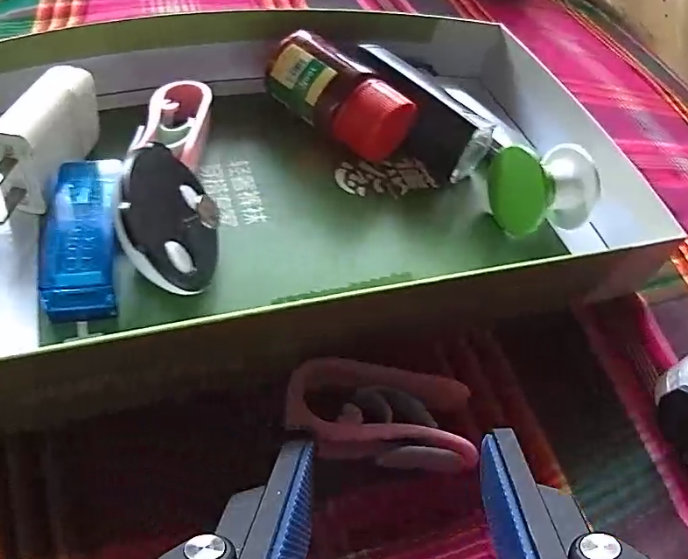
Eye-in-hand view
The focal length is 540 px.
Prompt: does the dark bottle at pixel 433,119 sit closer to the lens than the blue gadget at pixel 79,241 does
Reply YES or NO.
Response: NO

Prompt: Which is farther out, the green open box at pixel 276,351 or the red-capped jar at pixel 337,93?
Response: red-capped jar

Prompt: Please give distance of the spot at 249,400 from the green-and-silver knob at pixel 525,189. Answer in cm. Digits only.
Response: 11.8

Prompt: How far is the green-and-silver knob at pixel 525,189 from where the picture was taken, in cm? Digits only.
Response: 18.2

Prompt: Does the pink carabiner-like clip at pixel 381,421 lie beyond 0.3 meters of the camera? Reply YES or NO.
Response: NO

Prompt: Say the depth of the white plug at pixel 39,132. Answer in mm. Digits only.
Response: 140

